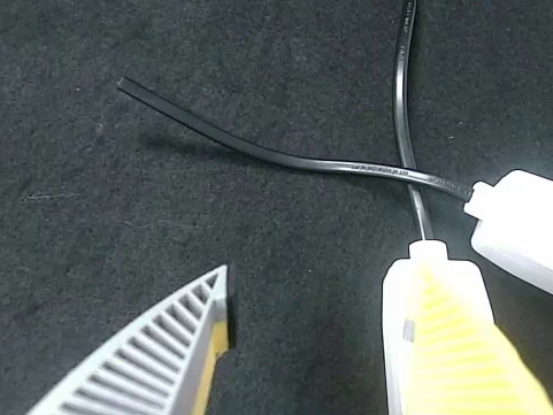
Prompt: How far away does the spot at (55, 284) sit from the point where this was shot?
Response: The depth is 6.9 inches.

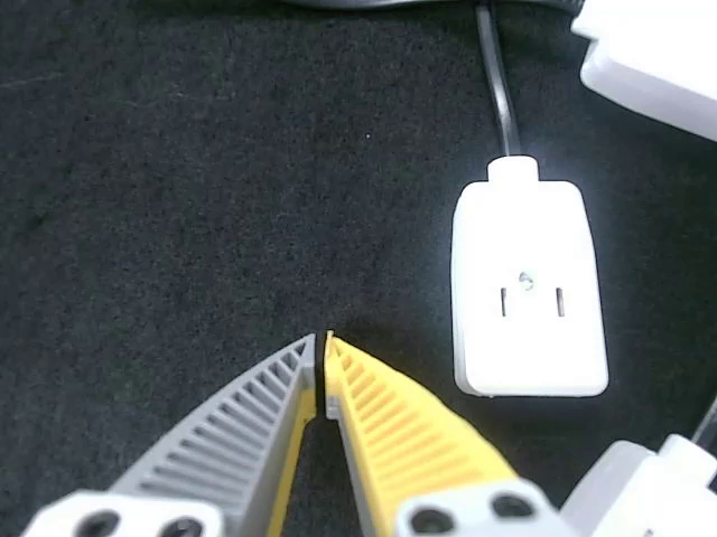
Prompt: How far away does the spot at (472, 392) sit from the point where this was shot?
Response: The depth is 4.5 inches.

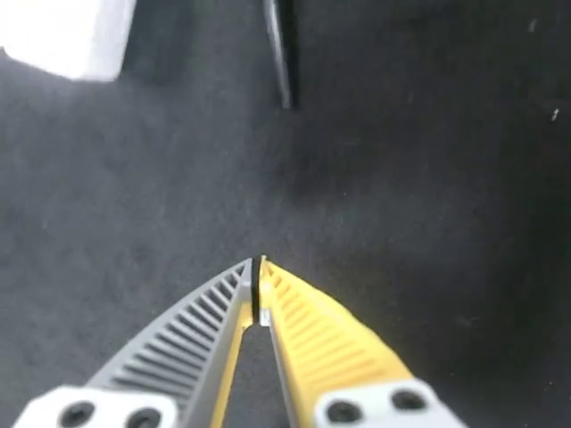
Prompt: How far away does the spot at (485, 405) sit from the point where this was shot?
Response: The depth is 7.1 inches.

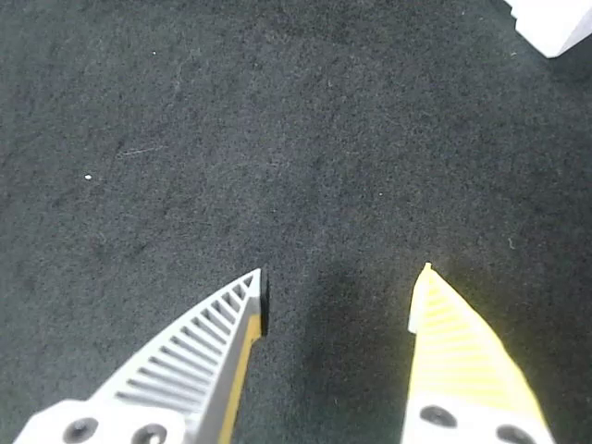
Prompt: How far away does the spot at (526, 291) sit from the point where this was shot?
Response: The depth is 5.5 inches.

